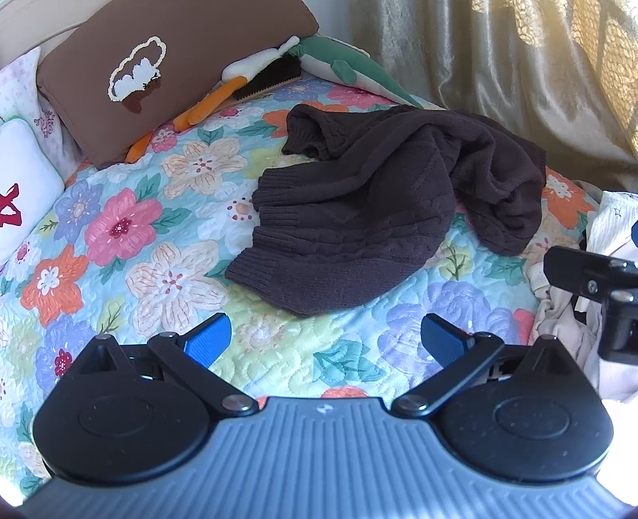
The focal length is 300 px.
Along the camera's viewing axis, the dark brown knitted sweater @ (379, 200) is 374 millimeters out.
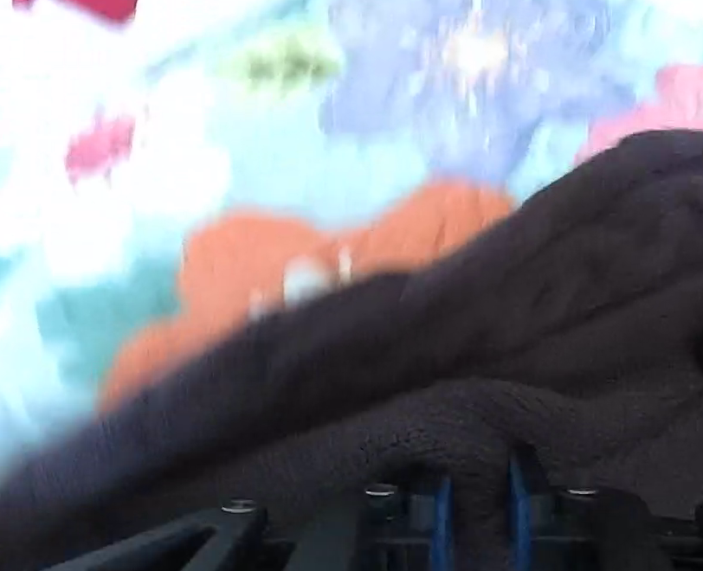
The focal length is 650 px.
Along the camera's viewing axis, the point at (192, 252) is 252 millimeters out.
